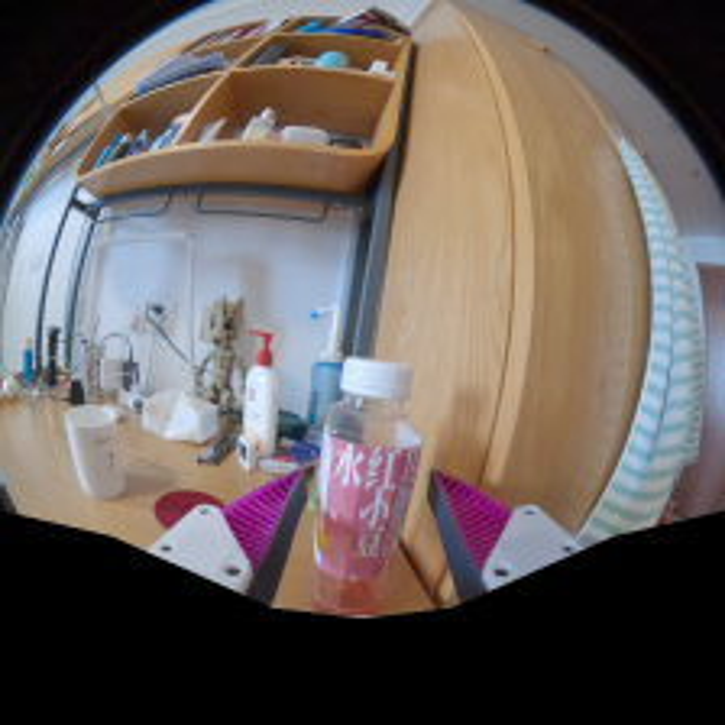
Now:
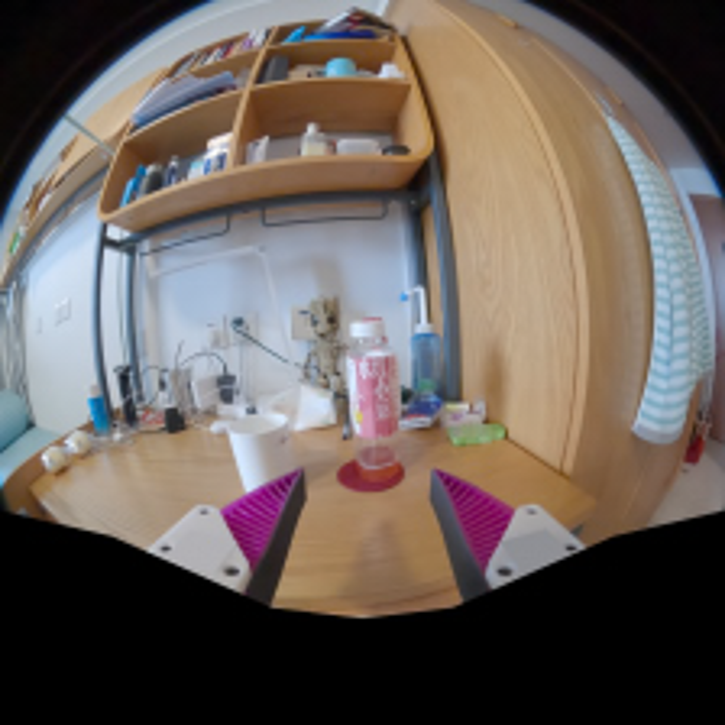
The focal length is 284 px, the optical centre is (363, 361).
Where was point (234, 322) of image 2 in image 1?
[152, 308]
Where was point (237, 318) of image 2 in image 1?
[157, 305]
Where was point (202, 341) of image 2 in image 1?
[124, 321]
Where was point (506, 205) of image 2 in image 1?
[444, 207]
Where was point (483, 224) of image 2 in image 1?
[417, 235]
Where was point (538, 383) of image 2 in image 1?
[431, 461]
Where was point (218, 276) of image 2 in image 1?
[152, 257]
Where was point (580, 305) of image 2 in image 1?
[513, 356]
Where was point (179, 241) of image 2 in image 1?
[132, 214]
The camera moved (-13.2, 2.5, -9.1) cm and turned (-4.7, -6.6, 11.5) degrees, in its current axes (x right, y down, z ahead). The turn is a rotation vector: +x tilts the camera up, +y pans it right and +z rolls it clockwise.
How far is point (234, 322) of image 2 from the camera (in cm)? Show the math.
Match in image 1: (152, 308)
Lens distortion: too large to triangulate
Depth ≈ 67.5 cm
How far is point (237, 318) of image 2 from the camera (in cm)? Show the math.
Match in image 1: (157, 305)
Lens distortion: too large to triangulate
Depth ≈ 67.8 cm
